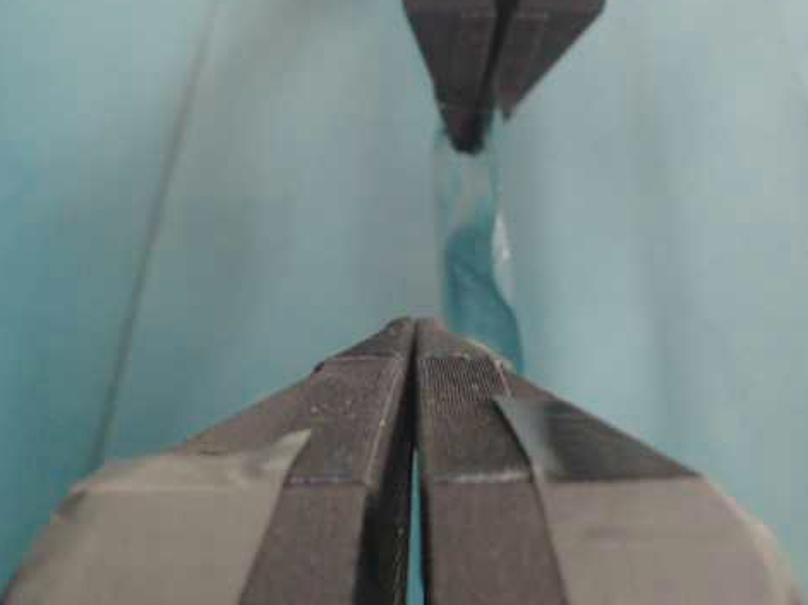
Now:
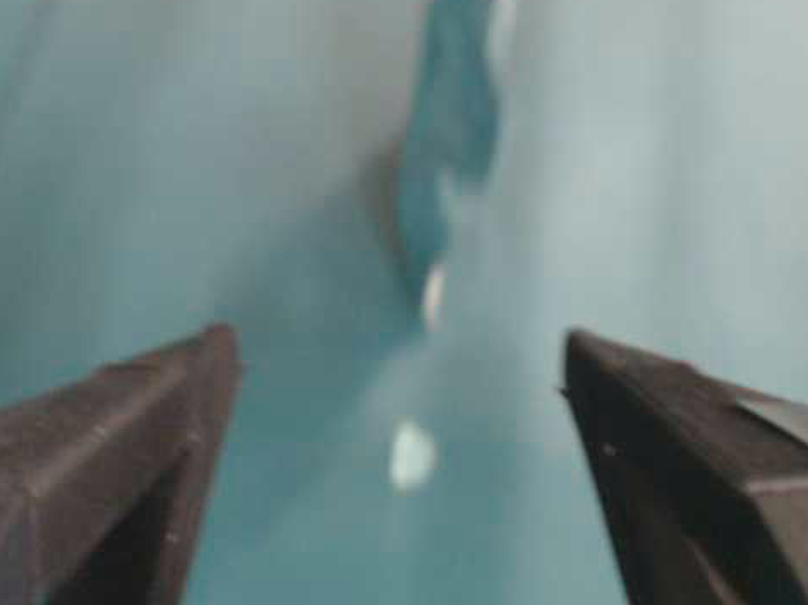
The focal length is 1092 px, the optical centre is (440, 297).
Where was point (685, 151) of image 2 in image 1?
[673, 343]
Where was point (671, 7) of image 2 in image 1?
[642, 220]
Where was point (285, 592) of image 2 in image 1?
out of view
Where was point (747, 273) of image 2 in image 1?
[743, 438]
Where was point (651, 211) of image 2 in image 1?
[652, 401]
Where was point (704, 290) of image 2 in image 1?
[708, 461]
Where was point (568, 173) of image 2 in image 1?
[577, 383]
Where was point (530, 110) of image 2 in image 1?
[537, 336]
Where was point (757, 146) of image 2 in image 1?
[735, 325]
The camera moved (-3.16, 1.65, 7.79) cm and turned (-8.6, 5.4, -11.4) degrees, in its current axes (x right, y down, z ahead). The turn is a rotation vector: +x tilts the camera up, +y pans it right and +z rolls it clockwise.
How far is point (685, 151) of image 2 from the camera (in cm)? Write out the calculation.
In image 1: (673, 343)
Lens distortion: small
Without the rotation = (673, 343) rotated by (8.6, -5.4, 11.4) degrees = (571, 215)
Disparity in x = 571 - 685 = -114 px
Pixels from centre = 571 - 440 = 131 px
Depth = (focal length * move right - pixels from centre * move ahead) / disparity = (1092 * (-3.16) - 131 * 7.79) / (-114) = (-3450.72 - 1020.49) / (-114) = -4471.21 / (-114) = 39.2 cm
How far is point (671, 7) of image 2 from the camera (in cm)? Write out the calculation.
In image 1: (642, 220)
Lens distortion: small
Without the rotation = (642, 220) rotated by (8.6, -5.4, 11.4) degrees = (568, 87)
Disparity in x = 568 - 671 = -103 px
Pixels from centre = 568 - 440 = 128 px
Depth = (focal length * move right - pixels from centre * move ahead) / disparity = (1092 * (-3.16) - 128 * 7.79) / (-103) = (-3450.72 - 997.12) / (-103) = -4447.84 / (-103) = 43.2 cm
